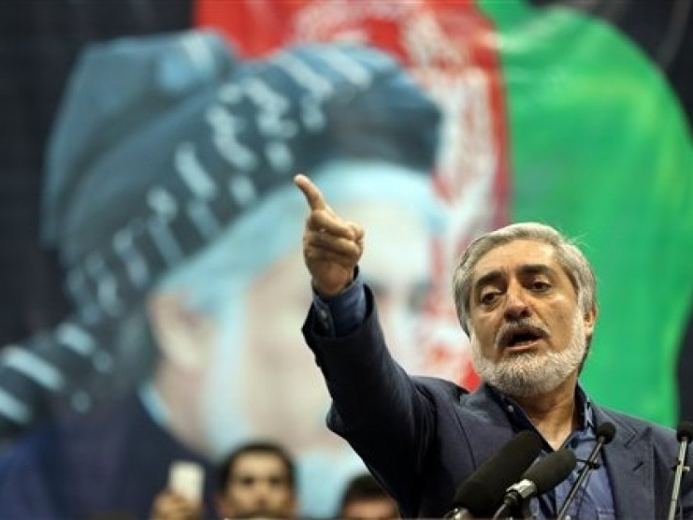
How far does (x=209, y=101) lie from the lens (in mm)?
10835

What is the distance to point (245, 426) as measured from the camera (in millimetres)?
10554

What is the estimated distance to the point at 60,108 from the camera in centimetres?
1095

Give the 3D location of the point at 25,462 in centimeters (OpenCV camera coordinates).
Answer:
(-108, 68, 1065)

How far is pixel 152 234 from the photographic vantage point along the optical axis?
35.2 feet

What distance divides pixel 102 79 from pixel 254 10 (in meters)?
0.58

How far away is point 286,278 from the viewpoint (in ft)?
34.9

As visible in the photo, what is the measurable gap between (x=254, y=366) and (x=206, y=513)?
54cm

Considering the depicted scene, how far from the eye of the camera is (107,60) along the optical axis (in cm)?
1091

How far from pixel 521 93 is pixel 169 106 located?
1207mm

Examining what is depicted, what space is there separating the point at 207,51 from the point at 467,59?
901 millimetres

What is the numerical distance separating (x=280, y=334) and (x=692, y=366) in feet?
4.53

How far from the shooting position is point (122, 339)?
35.1 feet

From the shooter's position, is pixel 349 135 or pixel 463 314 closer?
pixel 463 314

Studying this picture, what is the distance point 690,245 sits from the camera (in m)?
10.5

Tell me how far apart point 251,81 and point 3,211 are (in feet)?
3.17

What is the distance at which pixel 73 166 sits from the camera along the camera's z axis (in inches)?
430

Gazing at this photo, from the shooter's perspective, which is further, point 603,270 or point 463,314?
point 603,270

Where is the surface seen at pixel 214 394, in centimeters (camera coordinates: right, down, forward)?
(-44, 45, 1062)

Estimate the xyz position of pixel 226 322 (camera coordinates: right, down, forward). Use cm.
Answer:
(-40, 21, 1067)

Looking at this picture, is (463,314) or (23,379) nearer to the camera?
(463,314)
